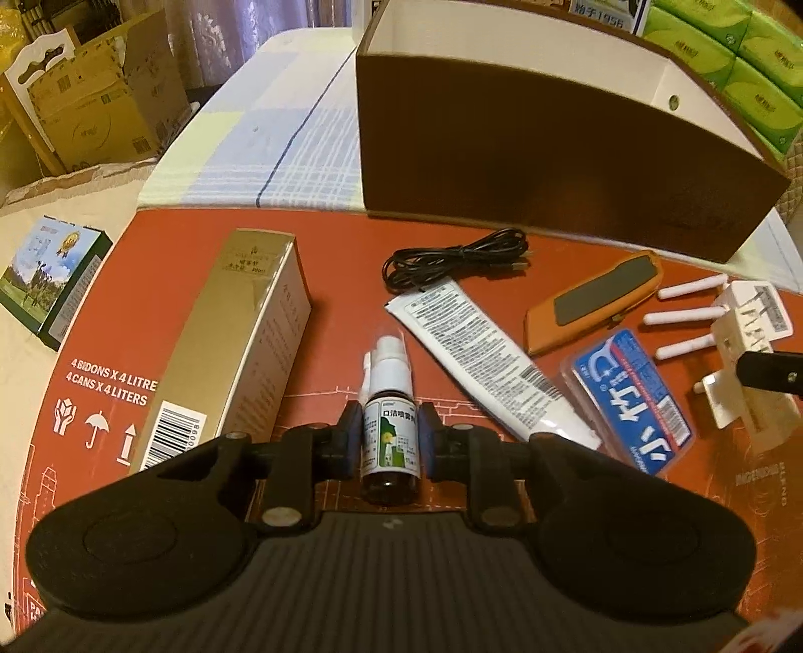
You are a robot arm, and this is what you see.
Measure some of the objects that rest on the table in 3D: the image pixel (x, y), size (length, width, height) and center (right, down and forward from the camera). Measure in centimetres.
- black cable: [502, 250], [9.2, 2.5, 2.1], [3.4, -3.9, 22.5] cm

